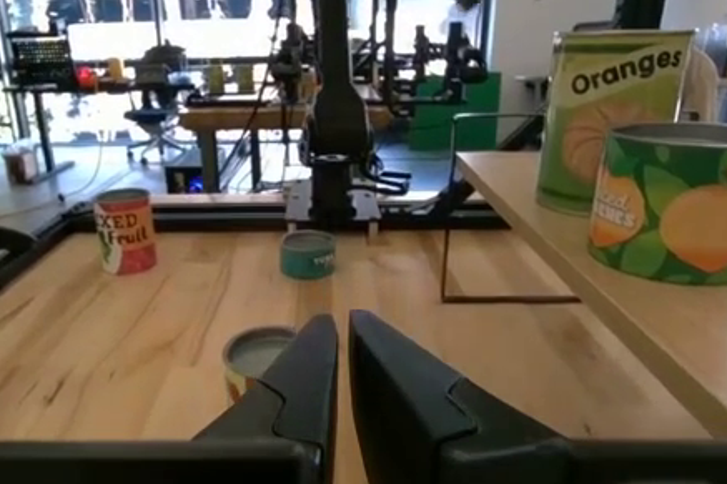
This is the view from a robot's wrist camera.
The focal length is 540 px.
<question>Reading across the image the way English is read, which one comes earlier, the green-labelled can @ (687,175) or the low teal can @ (306,250)?</question>
<answer>The low teal can</answer>
<question>Would turning the camera to the right make the green-labelled can @ (687,175) drift toward the edge of the frame?</question>
<answer>No</answer>
<question>Counting pixel rows from the top of the image, which of the green-labelled can @ (687,175) or the low teal can @ (306,250) has the lower row index?</question>
<answer>The green-labelled can</answer>
<question>If the red-labelled can @ (125,235) and the low teal can @ (306,250) swapped places, which one would move leftward in the picture, the low teal can @ (306,250) or the red-labelled can @ (125,235)?</question>
<answer>The low teal can</answer>
<question>Towing the green-labelled can @ (687,175) and the red-labelled can @ (125,235) away from the lens together, is the green-labelled can @ (687,175) the trailing one?</question>
<answer>Yes</answer>
